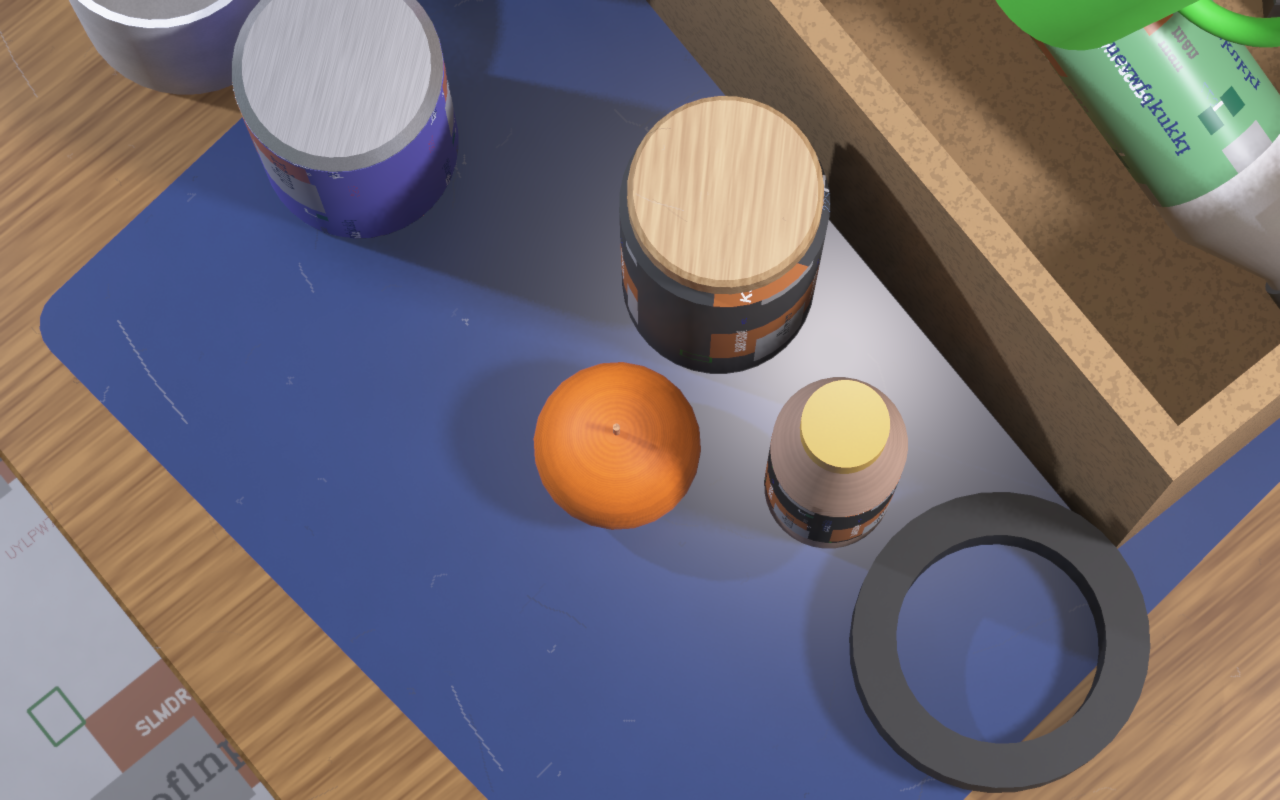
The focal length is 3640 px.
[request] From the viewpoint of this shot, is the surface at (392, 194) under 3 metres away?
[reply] Yes.
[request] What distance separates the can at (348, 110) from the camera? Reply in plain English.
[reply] 1.27 metres.
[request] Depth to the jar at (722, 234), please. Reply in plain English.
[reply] That's 1.22 metres.
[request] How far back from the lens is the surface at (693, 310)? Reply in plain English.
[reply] 1.25 metres from the camera.
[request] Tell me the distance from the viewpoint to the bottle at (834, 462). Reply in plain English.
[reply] Roughly 1.22 metres from the viewpoint.
